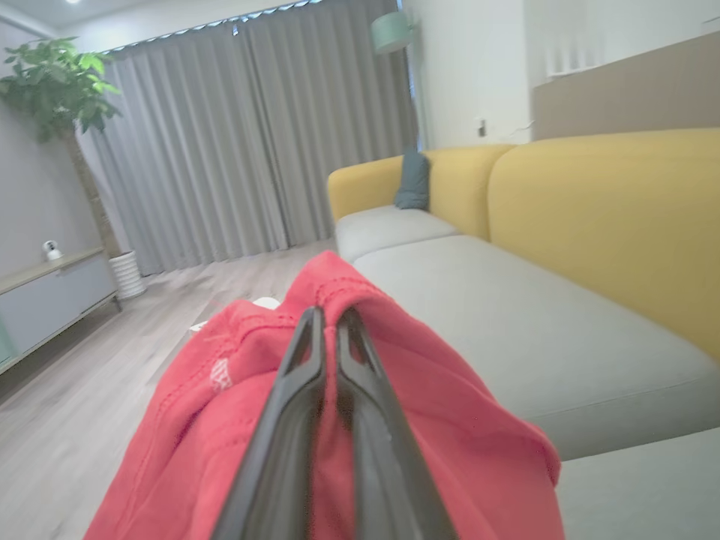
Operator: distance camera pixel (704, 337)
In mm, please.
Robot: Its depth is about 689 mm.
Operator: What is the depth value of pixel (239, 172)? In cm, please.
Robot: Its depth is about 342.7 cm.
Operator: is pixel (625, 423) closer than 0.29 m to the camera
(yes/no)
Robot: no
